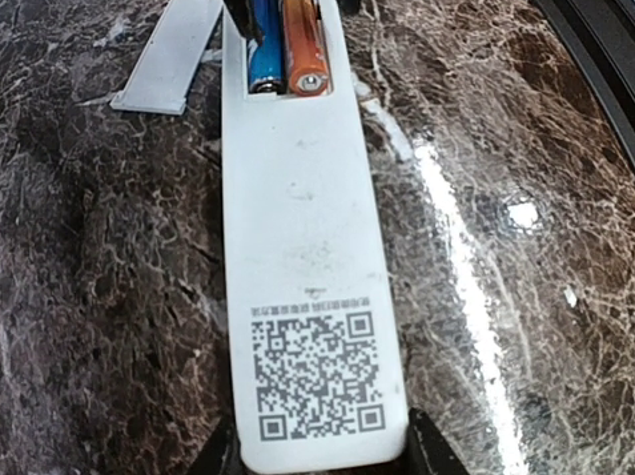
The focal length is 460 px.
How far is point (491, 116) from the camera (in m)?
0.14
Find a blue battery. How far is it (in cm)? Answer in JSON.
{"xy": [265, 60], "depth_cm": 12.0}
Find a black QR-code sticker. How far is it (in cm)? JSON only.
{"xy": [316, 362], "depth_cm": 8.8}
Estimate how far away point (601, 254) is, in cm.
11.5
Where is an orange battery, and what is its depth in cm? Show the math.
Position in the image: (304, 43)
Edges: (284, 44), (322, 41)
Apparent size = √((322 - 284)² + (44 - 41)²) = 38 px
Physical size ≈ 1.0 cm
Depth = focal length · physical size / apparent size = 460 · 1.0 / 38 = 12.1 cm
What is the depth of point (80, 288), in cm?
11.7
